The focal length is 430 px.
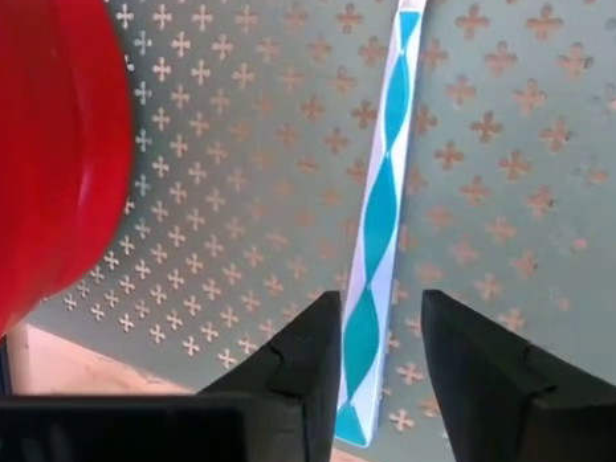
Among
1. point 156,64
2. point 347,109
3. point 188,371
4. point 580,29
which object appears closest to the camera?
point 580,29

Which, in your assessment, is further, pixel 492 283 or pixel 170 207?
pixel 170 207

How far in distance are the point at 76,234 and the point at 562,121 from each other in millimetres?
133

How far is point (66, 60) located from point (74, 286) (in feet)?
0.329

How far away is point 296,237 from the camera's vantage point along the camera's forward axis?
0.129 m

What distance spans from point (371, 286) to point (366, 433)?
4.6cm

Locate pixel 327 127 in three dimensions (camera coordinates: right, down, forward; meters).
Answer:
(0.006, -0.028, 0.118)

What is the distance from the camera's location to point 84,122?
0.119m

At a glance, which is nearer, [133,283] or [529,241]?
[529,241]

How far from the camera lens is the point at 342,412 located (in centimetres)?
12.9

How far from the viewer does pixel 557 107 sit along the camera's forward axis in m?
0.093

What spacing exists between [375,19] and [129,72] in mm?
84

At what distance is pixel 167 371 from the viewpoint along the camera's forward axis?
0.545ft

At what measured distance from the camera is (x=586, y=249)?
95 mm

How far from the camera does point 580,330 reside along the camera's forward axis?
9.9cm

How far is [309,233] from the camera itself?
0.416ft

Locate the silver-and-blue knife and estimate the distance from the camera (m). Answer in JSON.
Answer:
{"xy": [383, 192], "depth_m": 0.114}

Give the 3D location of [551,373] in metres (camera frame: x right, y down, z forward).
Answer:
(0.036, 0.021, 0.060)
